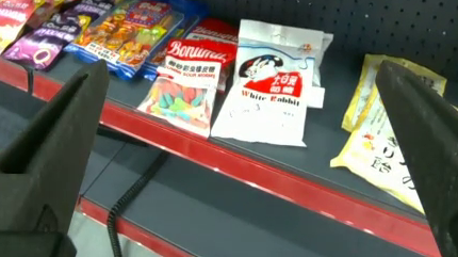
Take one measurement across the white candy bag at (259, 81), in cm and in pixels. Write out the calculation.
Real size ≈ 11.8 cm
Edge pixels: (234, 75), (308, 94)
Size in the image = √((308 - 234)² + (94 - 75)²) = 76 px
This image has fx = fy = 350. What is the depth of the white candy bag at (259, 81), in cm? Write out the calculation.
Depth = focal length · real size / size in the image = 350 · 11.8 / 76 = 54.3 cm
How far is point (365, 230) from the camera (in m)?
0.469
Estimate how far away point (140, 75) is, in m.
0.614
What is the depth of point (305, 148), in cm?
50.4
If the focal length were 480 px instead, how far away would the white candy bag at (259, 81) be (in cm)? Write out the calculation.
Depth = focal length · real size / size in the image = 480 · 11.8 / 76 = 74.5 cm
